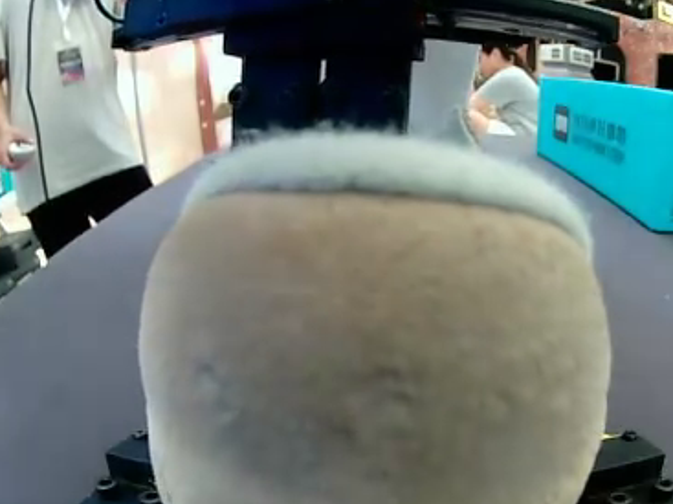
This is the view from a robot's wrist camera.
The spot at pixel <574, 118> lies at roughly 0.437 meters from the camera.
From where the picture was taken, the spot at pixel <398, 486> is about 0.041 meters away.
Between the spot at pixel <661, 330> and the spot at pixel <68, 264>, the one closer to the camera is the spot at pixel <661, 330>.
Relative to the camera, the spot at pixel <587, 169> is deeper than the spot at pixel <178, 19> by 0.335 meters.
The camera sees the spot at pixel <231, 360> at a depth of 0.046 meters.
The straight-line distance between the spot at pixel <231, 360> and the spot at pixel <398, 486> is 0.026 meters.
